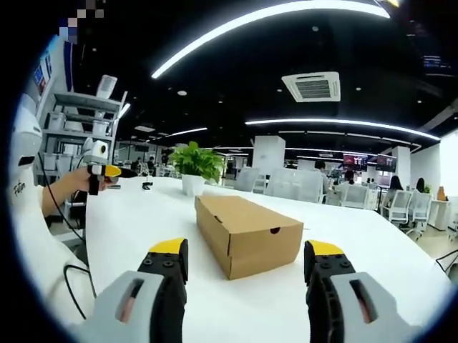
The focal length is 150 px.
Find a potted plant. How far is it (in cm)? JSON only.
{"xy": [197, 164], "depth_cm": 85.5}
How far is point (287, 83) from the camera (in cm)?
212.8
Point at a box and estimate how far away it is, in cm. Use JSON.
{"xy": [252, 239], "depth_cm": 21.7}
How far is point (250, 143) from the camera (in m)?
5.20
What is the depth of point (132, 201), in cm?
55.8
